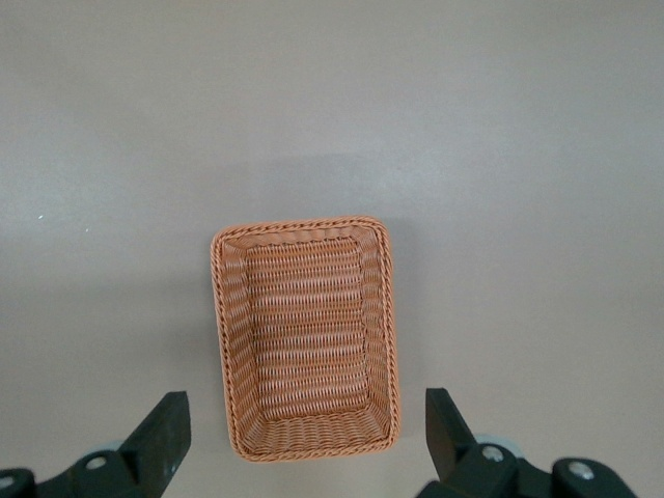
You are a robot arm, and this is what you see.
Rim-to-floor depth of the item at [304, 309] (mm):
56
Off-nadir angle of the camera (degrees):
5
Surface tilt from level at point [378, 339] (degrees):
63
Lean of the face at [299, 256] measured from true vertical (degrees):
89
